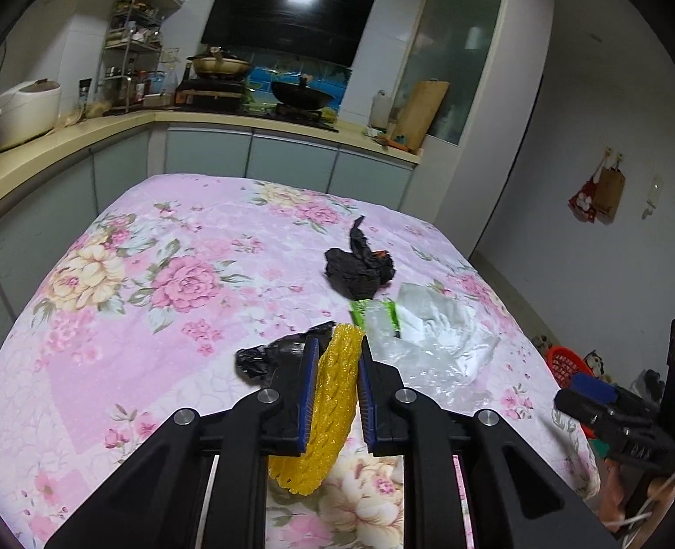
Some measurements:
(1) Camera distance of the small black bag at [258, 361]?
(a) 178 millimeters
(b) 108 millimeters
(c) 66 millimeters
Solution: a
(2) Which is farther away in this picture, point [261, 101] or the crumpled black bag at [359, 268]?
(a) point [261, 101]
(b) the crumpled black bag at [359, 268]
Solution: a
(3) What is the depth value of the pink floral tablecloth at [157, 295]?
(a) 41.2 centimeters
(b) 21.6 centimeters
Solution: b
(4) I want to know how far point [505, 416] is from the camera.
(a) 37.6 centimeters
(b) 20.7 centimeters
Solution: b
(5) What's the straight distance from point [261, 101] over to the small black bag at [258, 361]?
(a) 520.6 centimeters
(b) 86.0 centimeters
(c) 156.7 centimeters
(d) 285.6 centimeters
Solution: c
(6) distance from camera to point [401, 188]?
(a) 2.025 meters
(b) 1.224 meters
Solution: b
